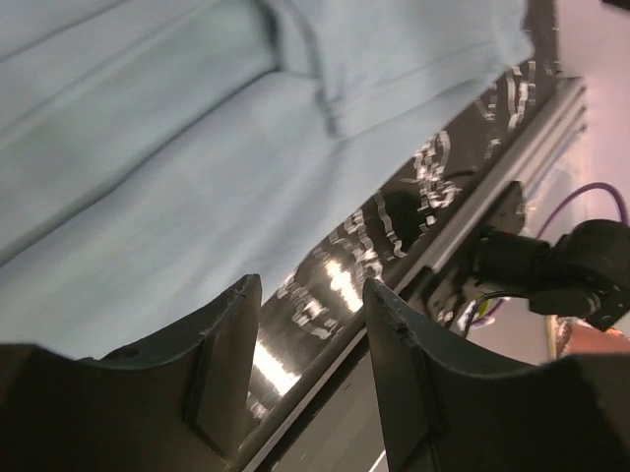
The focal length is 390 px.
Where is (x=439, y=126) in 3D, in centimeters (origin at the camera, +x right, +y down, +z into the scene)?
(10.7, -9.8, 33.1)

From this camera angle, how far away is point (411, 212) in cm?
34.0

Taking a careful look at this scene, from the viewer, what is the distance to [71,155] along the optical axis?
167 millimetres

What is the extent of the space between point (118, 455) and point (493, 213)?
1.414ft

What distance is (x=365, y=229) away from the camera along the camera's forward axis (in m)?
0.305

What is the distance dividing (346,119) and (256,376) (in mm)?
187

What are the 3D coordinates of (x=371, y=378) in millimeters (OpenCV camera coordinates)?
(49, 124, 344)

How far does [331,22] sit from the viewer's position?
0.235 meters

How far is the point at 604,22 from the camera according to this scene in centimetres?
45.9

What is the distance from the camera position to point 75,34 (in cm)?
16.0

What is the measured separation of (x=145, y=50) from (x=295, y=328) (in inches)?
7.70

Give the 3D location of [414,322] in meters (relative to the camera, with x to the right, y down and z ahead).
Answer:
(0.026, 0.022, 0.100)

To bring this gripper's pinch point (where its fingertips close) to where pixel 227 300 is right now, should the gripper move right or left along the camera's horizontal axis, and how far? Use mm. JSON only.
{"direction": "left", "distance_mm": 25}

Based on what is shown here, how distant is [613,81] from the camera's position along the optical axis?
49.9 cm

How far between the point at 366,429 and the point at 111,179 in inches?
12.01

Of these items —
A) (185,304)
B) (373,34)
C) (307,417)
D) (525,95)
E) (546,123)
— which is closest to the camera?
(185,304)

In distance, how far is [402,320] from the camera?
10.2 centimetres

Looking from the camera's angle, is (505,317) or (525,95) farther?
(505,317)

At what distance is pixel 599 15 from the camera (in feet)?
1.498

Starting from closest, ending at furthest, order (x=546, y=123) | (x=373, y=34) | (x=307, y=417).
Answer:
(x=373, y=34) → (x=307, y=417) → (x=546, y=123)

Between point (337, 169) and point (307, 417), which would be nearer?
point (337, 169)

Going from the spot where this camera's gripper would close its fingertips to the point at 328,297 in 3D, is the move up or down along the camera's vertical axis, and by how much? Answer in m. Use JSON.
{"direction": "down", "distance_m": 0.025}

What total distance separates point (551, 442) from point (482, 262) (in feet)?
1.259

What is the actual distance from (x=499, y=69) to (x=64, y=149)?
371 millimetres

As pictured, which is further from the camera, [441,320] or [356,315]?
[441,320]

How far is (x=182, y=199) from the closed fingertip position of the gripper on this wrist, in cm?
9.5

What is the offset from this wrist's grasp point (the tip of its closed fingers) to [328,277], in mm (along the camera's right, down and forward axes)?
(11, 10, 141)
